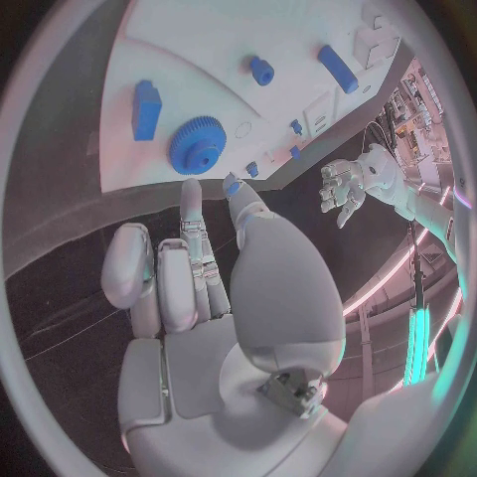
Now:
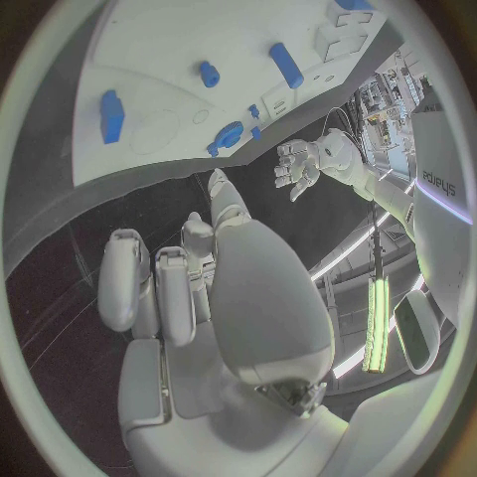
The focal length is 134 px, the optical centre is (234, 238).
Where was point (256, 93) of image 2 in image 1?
[300, 106]
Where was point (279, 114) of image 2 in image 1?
[319, 132]
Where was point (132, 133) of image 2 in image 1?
[169, 140]
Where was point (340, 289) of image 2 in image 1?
[375, 322]
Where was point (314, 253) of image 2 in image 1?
[351, 284]
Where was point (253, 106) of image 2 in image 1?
[295, 122]
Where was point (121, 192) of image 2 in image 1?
[155, 207]
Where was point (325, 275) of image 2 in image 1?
[360, 308]
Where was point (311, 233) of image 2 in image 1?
[348, 260]
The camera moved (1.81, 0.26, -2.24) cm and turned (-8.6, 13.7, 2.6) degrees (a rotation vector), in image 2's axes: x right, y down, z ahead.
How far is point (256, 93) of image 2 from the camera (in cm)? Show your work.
Match in image 1: (300, 106)
Lens distortion: too large to triangulate
Depth ≈ 15.6 cm
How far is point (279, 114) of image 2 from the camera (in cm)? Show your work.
Match in image 1: (319, 132)
Lens distortion: too large to triangulate
Depth ≈ 25.3 cm
